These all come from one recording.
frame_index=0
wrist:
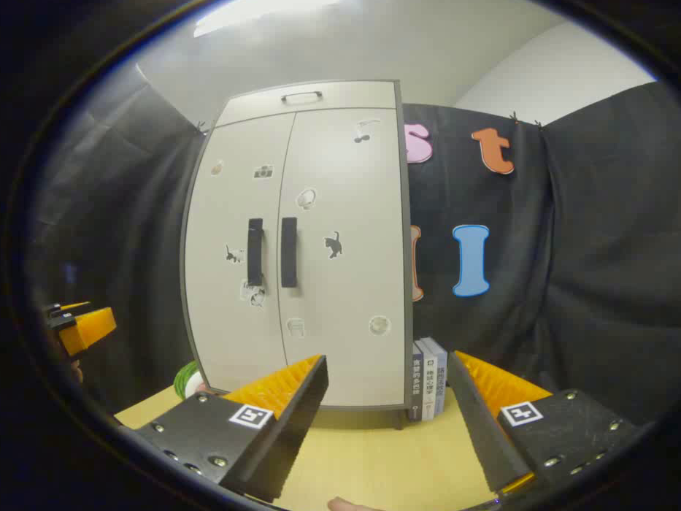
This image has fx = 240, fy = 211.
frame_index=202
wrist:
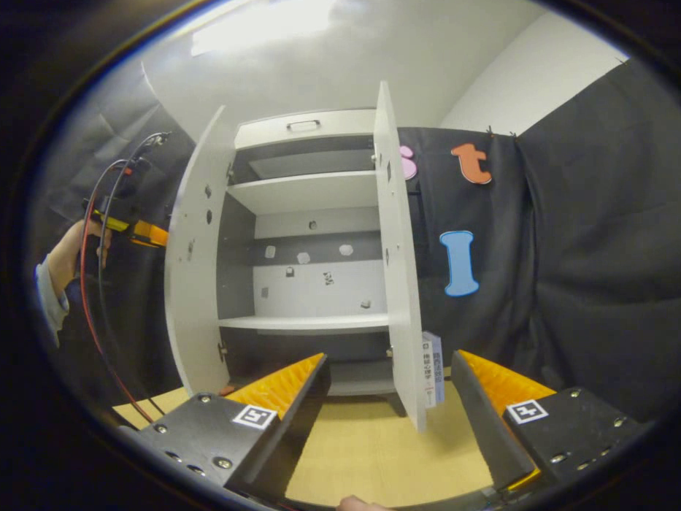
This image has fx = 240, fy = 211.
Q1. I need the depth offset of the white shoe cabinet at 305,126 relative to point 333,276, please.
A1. -7.1 inches

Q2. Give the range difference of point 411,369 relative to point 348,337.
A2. -20.7 inches

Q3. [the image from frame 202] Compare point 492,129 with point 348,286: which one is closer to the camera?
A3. point 348,286

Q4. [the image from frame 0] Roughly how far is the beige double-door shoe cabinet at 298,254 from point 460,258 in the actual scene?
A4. 24.6 inches

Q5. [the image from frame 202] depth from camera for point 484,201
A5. 35.7 inches

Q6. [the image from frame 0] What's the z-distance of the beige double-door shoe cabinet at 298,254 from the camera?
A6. 18.3 inches

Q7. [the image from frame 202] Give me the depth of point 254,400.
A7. 3.6 inches

